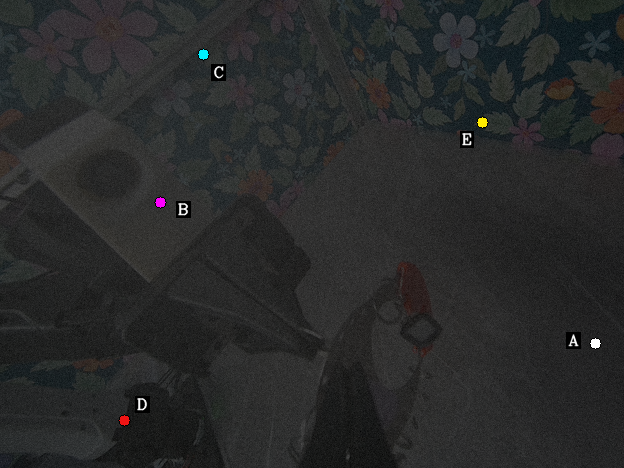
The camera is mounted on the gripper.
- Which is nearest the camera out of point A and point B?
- Point B is the nearer one.
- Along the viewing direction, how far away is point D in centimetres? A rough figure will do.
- 40 cm, roughly.
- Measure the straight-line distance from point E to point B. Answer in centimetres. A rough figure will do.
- Somewhere around 60 cm.
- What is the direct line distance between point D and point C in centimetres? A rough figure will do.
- It's about 62 cm.
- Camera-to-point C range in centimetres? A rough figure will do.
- It's 58 cm away.
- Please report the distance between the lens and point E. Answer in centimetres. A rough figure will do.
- It's 51 cm away.
